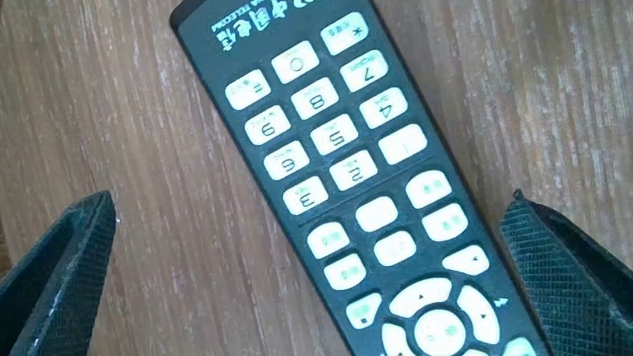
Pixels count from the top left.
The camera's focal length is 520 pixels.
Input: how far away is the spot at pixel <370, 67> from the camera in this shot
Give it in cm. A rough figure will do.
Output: 14 centimetres.
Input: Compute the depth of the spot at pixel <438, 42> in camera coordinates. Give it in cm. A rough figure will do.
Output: 16 centimetres.
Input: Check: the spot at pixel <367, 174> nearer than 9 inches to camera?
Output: Yes.
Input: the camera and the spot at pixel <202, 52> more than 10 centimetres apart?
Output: Yes.
